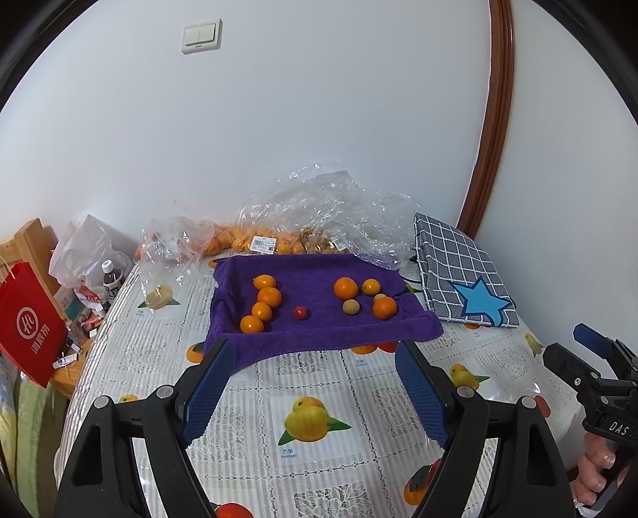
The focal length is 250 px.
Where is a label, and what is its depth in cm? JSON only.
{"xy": [264, 243], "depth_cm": 54.6}
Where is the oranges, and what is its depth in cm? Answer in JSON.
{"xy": [235, 243], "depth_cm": 55.2}
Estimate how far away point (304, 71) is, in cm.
40.8
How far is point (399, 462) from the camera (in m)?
0.21
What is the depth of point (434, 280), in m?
0.49
